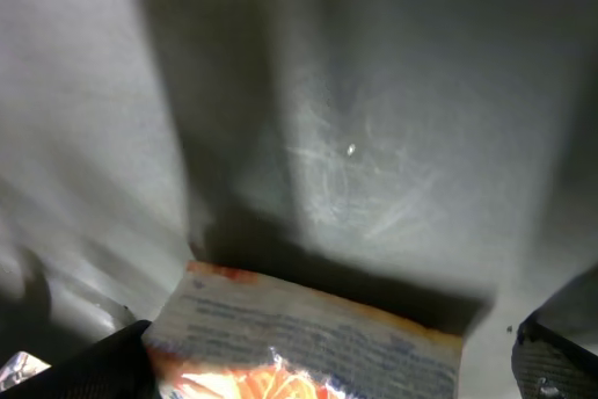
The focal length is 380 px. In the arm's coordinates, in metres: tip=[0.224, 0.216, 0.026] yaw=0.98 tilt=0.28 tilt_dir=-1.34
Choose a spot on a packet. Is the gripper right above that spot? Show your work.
Packet: pixel (265, 348)
Where the gripper would land: (330, 342)
Gap right in the picture ≈ -0.012 m
Gap up in the picture ≈ 0.010 m
Picture right, in the arm's axes = (cos(yaw), sin(yaw)) = (cos(0.98), sin(0.98)) = (0.557, 0.830)
Picture up, in the arm's axes = (-sin(yaw), cos(yaw)) = (-0.830, 0.557)
Move = gap right · picture right + gap up · picture up = -0.012 · (0.557, 0.830) + 0.010 · (-0.830, 0.557) = (-0.015, -0.004) m
Target = tip + move = (0.224, 0.216) + (-0.015, -0.004) = (0.209, 0.212) m
Length of the move = √((-0.015)² + (-0.004)²) = 0.016 m
Lined up (within 0.02 m)? 0.016 < 0.02, so yes
